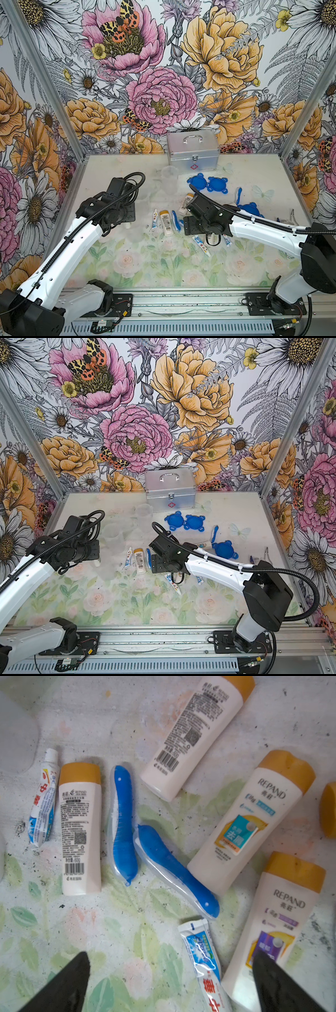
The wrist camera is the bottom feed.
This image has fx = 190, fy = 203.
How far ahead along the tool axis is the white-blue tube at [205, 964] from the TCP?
~4.8 cm
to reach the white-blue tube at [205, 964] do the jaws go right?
yes
